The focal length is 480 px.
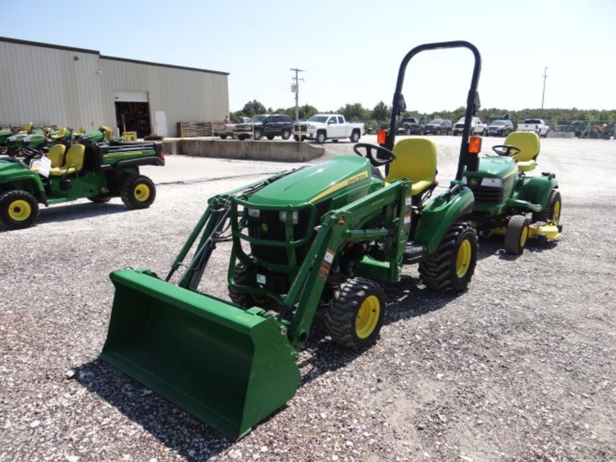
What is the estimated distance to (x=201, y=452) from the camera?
253 cm

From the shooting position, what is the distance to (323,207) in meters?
3.63

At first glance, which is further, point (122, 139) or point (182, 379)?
point (122, 139)

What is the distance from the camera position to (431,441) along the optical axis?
2660 millimetres

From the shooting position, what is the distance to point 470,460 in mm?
2500

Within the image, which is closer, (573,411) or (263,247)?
(573,411)

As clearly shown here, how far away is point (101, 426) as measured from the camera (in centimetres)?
275

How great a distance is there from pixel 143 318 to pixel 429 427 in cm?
208

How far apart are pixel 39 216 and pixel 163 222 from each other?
2599 mm

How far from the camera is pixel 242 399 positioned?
2771 mm

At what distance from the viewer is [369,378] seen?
10.7 ft

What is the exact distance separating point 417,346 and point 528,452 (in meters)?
1.26

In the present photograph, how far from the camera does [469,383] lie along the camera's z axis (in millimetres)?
3227

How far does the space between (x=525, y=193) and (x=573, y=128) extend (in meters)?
40.3

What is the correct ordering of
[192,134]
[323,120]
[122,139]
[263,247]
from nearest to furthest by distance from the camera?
[263,247] → [122,139] → [323,120] → [192,134]

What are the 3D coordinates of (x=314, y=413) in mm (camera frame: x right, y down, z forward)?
(37, 1085, 2875)

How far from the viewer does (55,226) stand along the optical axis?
8039mm

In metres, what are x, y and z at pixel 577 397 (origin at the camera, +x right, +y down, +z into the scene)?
(1.71, 1.05, 3.07)

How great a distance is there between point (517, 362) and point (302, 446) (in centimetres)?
183

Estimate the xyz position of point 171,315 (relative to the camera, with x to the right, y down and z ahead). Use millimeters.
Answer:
(-949, 590, 3363)

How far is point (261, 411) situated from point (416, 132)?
133 ft

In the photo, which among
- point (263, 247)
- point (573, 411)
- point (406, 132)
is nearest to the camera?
point (573, 411)
